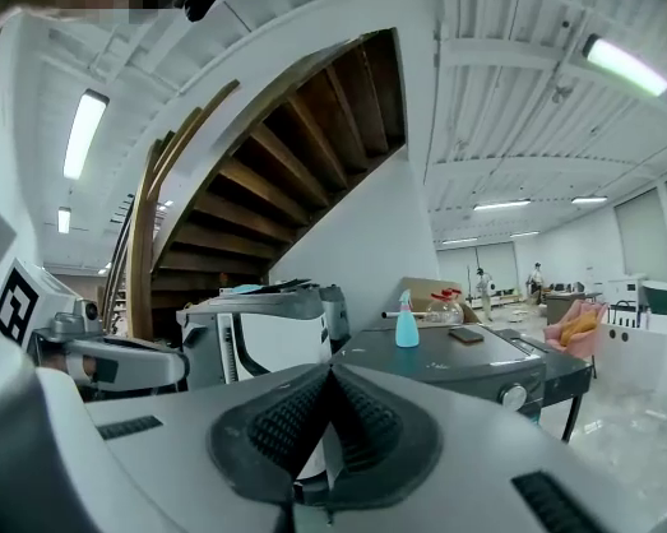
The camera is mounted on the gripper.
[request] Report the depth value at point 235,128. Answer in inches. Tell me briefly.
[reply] The estimated depth of point 235,128 from the camera is 34.0 in.
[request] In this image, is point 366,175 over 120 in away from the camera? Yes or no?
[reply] No
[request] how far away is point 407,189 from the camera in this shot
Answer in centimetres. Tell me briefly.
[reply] In this image, the depth of point 407,189 is roughly 190.5 cm.
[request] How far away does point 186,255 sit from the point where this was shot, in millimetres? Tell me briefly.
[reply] From where the picture was taken, point 186,255 is about 1327 mm away.
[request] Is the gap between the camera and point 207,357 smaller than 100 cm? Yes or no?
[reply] Yes
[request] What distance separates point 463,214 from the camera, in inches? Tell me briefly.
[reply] The range from the camera to point 463,214 is 149.5 in.
